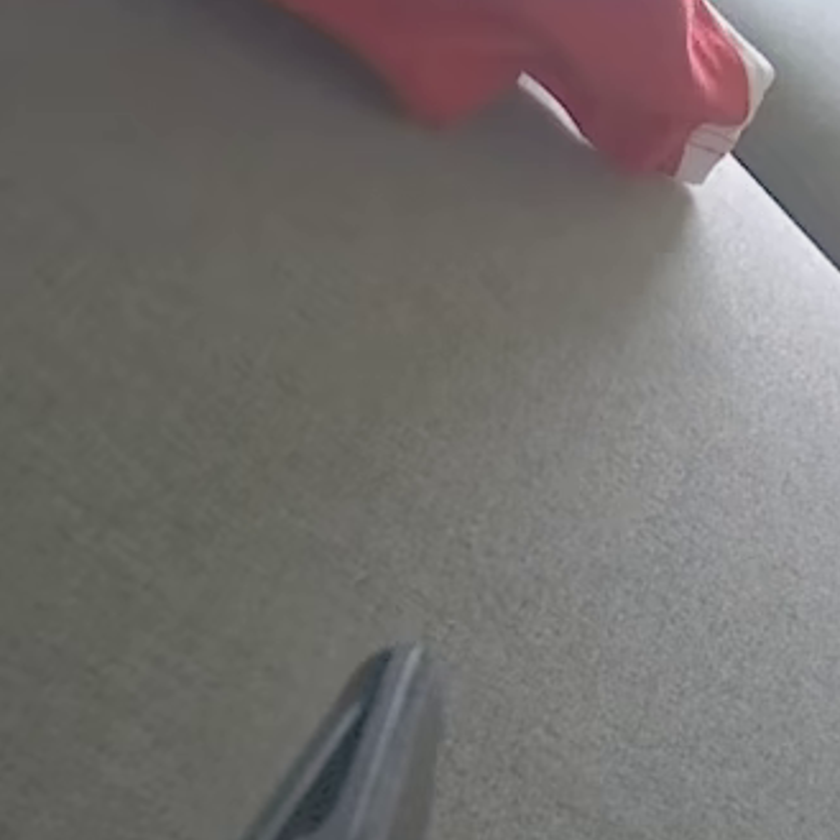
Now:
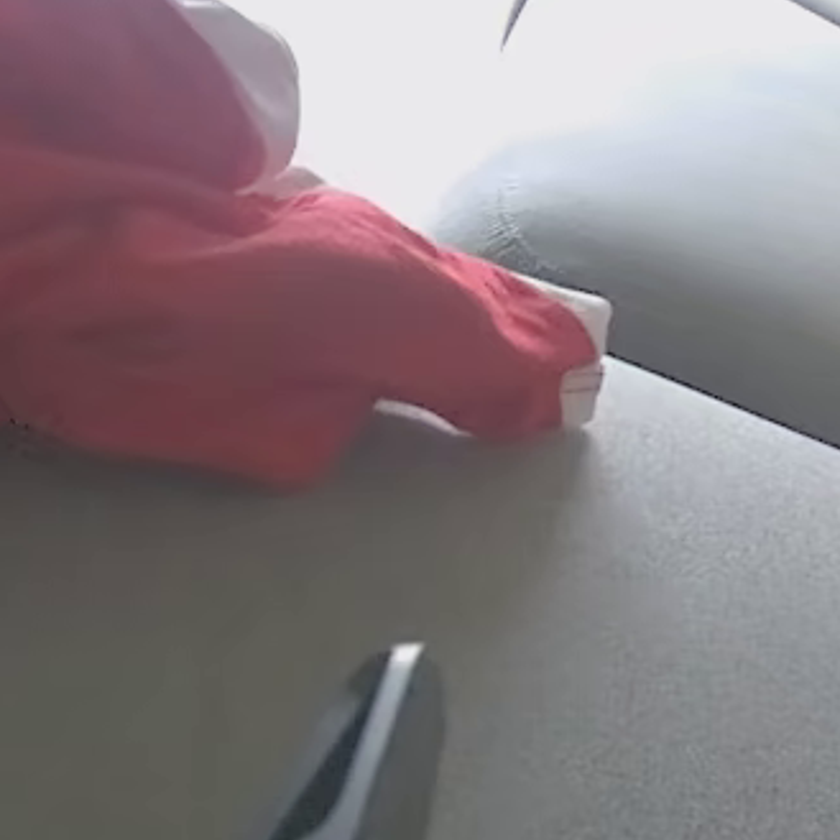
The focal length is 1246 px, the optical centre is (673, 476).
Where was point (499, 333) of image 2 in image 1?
[684, 52]
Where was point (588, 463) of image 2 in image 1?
[690, 225]
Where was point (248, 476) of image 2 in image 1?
[390, 86]
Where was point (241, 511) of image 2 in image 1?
[369, 120]
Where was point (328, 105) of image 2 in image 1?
out of view
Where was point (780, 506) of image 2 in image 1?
out of view
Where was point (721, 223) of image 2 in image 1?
[832, 46]
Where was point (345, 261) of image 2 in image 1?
out of view
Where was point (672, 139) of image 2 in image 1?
out of view
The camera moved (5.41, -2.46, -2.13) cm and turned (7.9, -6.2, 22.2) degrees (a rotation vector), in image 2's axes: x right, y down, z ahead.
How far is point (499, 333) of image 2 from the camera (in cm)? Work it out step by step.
Same point in image 1: (684, 52)
Lens distortion: small
With the camera's turn undone = (684, 52) rotated by (-7.9, 6.2, -22.2) degrees = (690, 233)
Disparity in x = 690 - 499 = 191 px
Pixels from centre = 690 - 673 = 17 px
Depth = (focal length * move right - pixels from centre * move ahead) / disparity = (1246 * 5.41 - 17 * (-2.13)) / 191 = (6740.86 - (-36.21)) / 191 = 6777.07 / 191 = 35.5 cm
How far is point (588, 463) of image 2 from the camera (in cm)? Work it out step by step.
Same point in image 1: (690, 225)
Lens distortion: small
With the camera's turn undone = (690, 225) rotated by (-7.9, 6.2, -22.2) degrees = (758, 382)
Disparity in x = 758 - 588 = 170 px
Pixels from centre = 758 - 673 = 85 px
Depth = (focal length * move right - pixels from centre * move ahead) / disparity = (1246 * 5.41 - 85 * (-2.13)) / 170 = (6740.86 - (-181.05)) / 170 = 6921.91 / 170 = 40.7 cm
